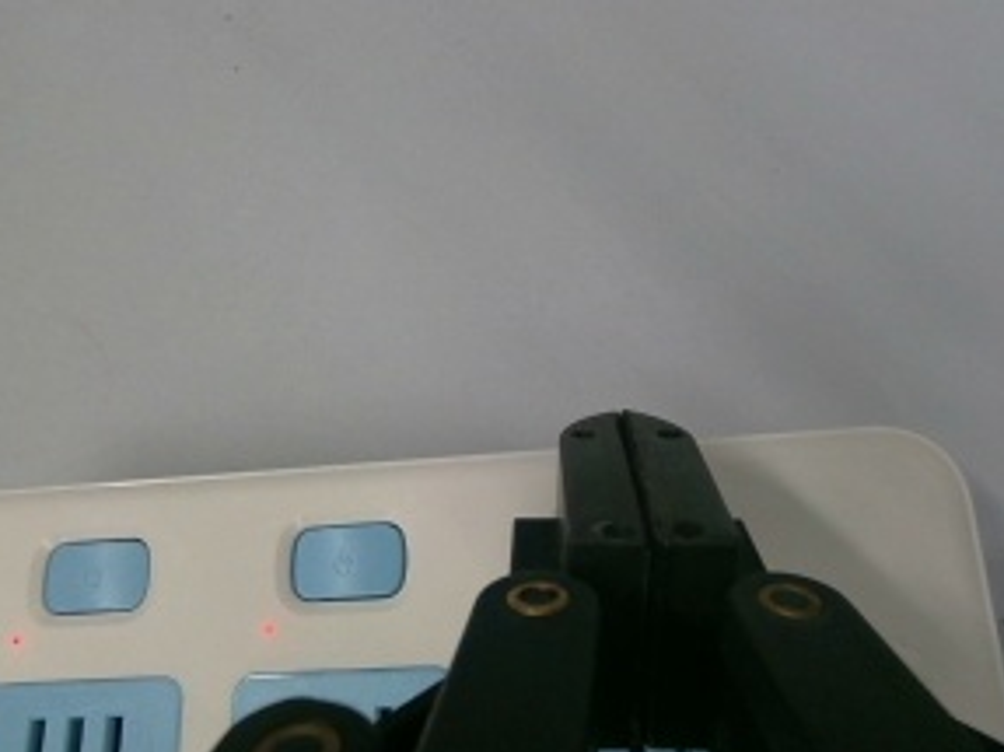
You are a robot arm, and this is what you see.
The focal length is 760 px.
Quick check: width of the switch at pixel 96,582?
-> 0.4 inches
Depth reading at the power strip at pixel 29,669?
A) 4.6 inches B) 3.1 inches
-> A)
